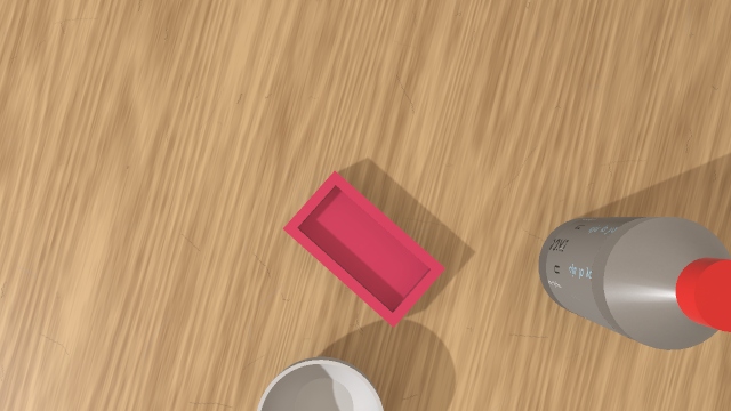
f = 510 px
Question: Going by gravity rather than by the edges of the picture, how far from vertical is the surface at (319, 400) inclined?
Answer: 90°

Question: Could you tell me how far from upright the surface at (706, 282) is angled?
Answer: 90°

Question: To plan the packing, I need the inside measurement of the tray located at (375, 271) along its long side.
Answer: 8.4 centimetres

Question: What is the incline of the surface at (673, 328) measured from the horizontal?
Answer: 54°

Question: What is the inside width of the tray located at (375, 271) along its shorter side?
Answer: 3.8 centimetres

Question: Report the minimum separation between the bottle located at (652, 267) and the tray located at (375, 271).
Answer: 6.6 centimetres

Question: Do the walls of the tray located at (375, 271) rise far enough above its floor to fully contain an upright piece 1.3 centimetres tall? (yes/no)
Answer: no

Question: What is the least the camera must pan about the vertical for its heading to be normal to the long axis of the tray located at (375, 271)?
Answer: 42°

